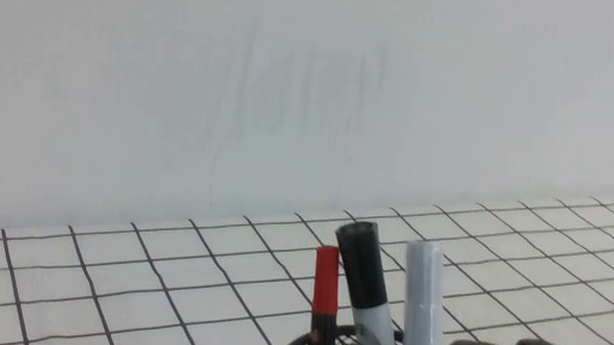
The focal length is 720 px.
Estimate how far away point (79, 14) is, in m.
0.492
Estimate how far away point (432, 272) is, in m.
0.260
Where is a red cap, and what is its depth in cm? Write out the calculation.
Position in the image: (326, 263)
Endpoints: (324, 313), (327, 247)
Apparent size = √((327 − 324)² + (313 − 247)²) = 66 px
True size ≈ 2.6 cm
Depth = focal length × true size ÷ apparent size = 720 × 2.6 ÷ 66 = 28.4 cm
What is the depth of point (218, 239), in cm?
58.5
